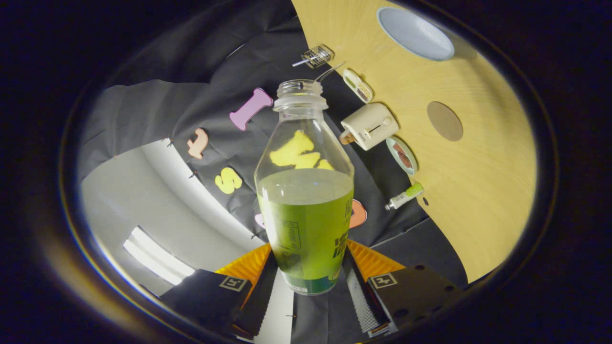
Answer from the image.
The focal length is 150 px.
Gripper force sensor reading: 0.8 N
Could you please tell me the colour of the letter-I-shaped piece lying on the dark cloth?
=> The letter-I-shaped piece is light purple.
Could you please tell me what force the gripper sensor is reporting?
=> The gripper force sensor is reporting 0.8 N.
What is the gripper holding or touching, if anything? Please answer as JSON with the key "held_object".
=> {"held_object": "bottle"}
In terms of distance to the camera, which is greater: the spot near [357, 85] or the green-capped tube near [405, 196]?
=> the green-capped tube
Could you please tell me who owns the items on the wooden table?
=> I'm sorry, but the photo can't show who owns them.
From the green-capped tube near [405, 196], how far is point [357, 195]? Answer in inches. Roughly is fine.
=> 13 in
